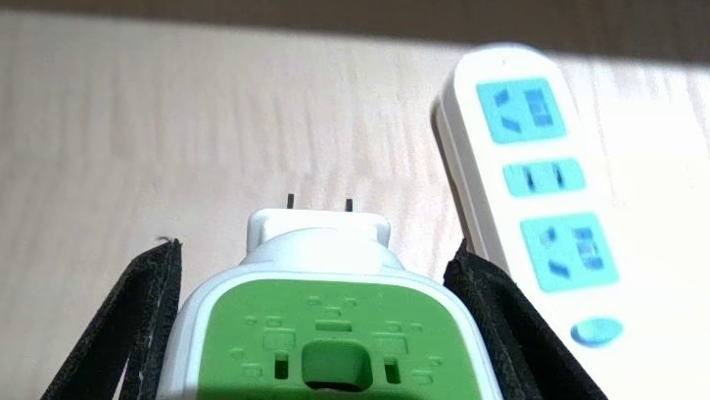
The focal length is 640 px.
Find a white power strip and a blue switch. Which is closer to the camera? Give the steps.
White power strip: pixel (521, 161), depth ≈ 26.8 cm
Blue switch: pixel (595, 330), depth ≈ 24.0 cm
Depths: 24.0 < 26.8
Closer: blue switch
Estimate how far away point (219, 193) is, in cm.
29.6
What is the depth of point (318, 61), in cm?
32.5
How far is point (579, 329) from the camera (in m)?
0.240
